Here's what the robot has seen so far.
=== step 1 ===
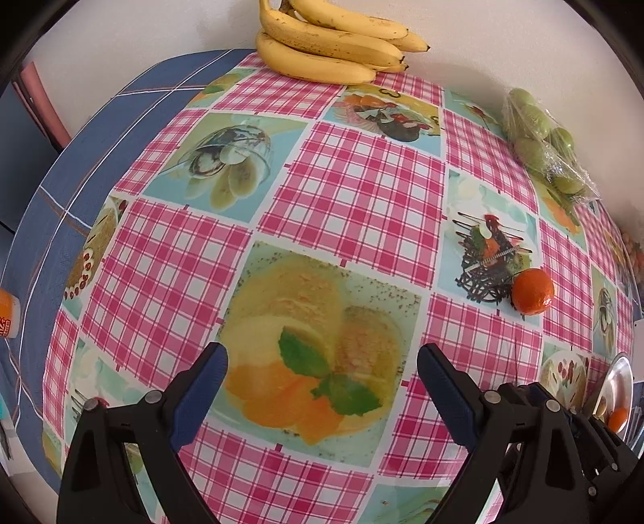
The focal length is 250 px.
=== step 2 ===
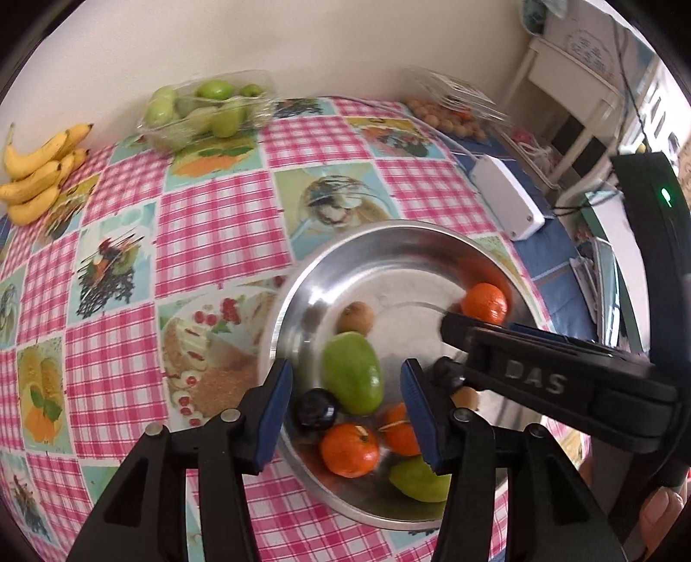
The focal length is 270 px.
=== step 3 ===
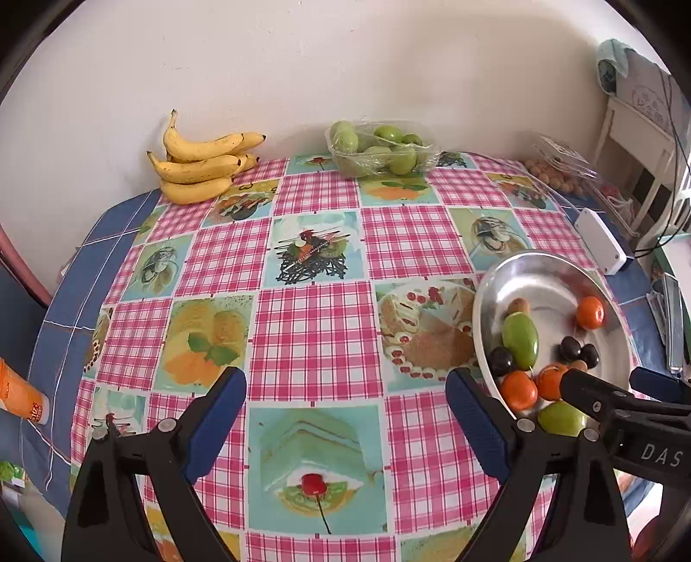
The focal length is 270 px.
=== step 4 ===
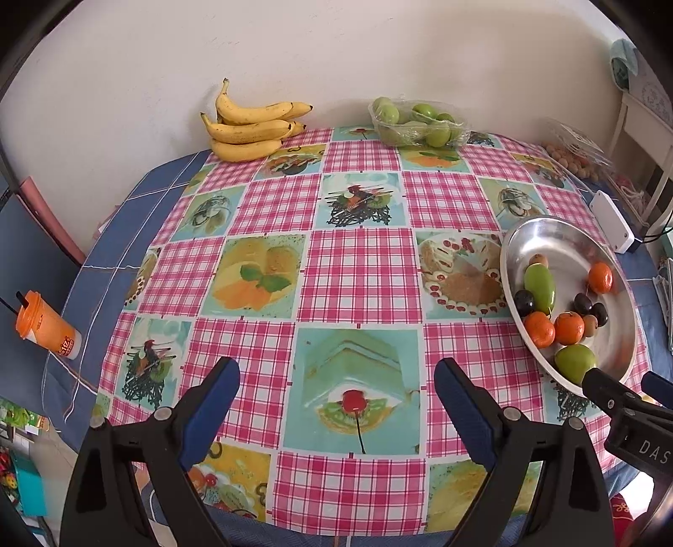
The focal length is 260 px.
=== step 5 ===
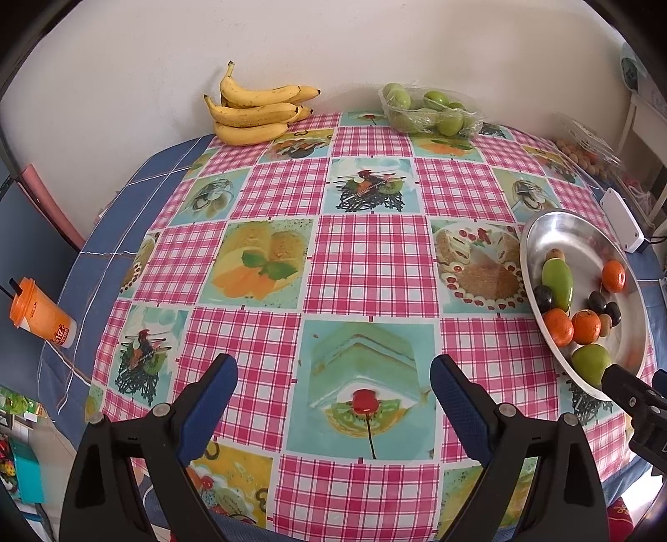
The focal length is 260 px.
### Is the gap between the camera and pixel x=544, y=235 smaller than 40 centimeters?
yes

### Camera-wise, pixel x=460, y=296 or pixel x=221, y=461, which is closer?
pixel x=221, y=461

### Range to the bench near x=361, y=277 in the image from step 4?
27.4 centimeters

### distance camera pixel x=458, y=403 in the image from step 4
8.3 centimeters

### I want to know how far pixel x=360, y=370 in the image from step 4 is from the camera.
22.1 centimeters

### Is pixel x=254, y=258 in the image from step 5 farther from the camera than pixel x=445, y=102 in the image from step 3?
no

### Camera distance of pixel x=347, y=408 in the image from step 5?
18.3 centimeters

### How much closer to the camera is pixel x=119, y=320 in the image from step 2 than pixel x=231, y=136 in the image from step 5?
24.5 centimeters

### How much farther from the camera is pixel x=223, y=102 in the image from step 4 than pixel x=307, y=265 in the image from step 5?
12.6 centimeters

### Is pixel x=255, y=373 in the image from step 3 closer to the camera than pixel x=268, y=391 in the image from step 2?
no

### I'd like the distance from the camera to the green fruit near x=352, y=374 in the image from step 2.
15.6 centimeters

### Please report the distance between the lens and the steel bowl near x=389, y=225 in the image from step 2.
20.6 centimeters

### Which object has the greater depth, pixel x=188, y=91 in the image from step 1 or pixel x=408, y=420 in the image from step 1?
pixel x=188, y=91 in the image from step 1

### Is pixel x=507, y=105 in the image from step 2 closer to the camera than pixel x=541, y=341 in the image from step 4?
no

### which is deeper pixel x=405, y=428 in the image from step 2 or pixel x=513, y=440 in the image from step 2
pixel x=405, y=428 in the image from step 2

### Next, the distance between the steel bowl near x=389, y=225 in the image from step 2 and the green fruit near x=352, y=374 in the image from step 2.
12.0 centimeters

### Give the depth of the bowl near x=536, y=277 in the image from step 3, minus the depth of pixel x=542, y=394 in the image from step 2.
20.3 centimeters

